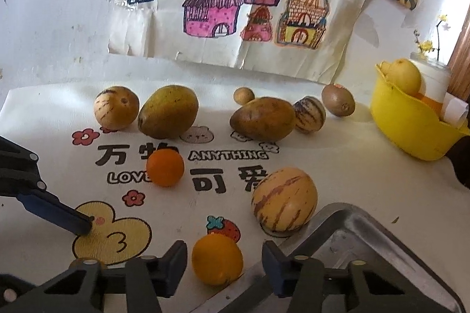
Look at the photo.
**Does the width of the striped melon-like fruit at 285,199 fall short of 0.03 m?
A. No
B. Yes**
A

**choose one, left or right: which side of the yellow bowl at 410,124 is the orange at 217,259 on in the picture?
A. left
B. right**
A

**Horizontal position check: is the metal tray at 342,234 right or left of the orange at 217,259 in the image?
A. left
B. right**
B

**How far should the striped melon-like fruit at 285,199 move left/right, up/down and forward/back, in the camera's frame, to reach where the yellow bowl at 410,124 is?
A. left by 0.23 m / down by 0.10 m / forward by 0.13 m
B. right by 0.23 m / down by 0.10 m / forward by 0.13 m
C. left by 0.23 m / up by 0.10 m / forward by 0.13 m
D. right by 0.23 m / up by 0.10 m / forward by 0.13 m**
D

**to bring the yellow bowl at 410,124 to the orange at 217,259, closer to camera or farther from camera?
A. farther
B. closer**
B

**Toward the orange at 217,259, does the striped melon-like fruit at 285,199 need to move up or down in the image?
A. up
B. down**
B

**On screen, must the yellow bowl at 410,124 move down or up to reach the metal tray at 342,234?
A. down
B. up**
A

